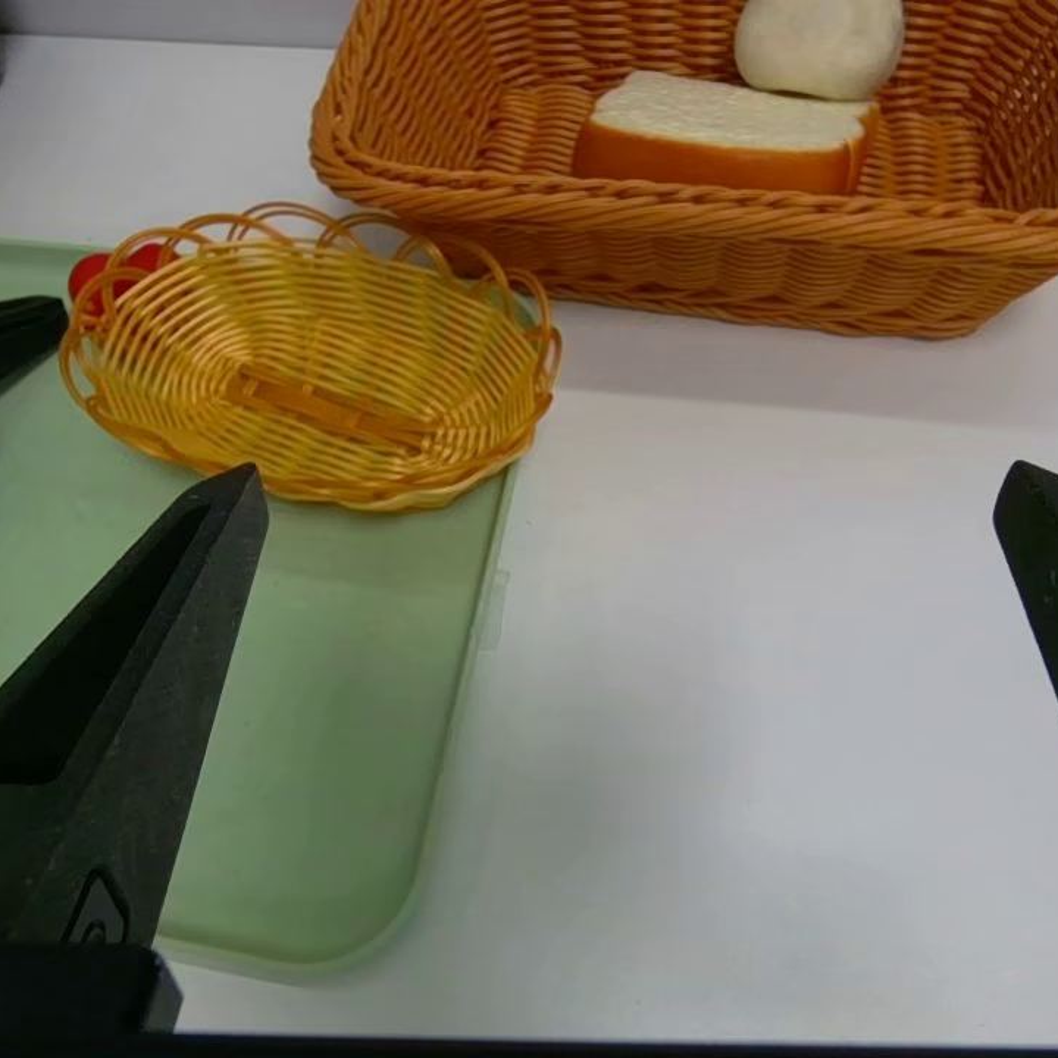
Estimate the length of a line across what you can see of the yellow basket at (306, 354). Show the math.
Real size ≈ 17.7 cm
Opposite edges: (91, 282), (538, 419)
Size in pixels = sqrt((538 - 91)^2 + (419 - 282)^2) = 468 px
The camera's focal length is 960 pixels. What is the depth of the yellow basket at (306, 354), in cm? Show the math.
Distance from the camera = focal length * real size / size in pixels = 960 * 17.7 / 468 = 36.3 cm
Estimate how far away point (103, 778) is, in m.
0.073
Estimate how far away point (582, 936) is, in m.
0.286
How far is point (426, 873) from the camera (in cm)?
29.7
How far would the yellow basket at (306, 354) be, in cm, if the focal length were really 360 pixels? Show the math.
Distance from the camera = focal length * real size / size in pixels = 360 * 17.7 / 468 = 13.6 cm
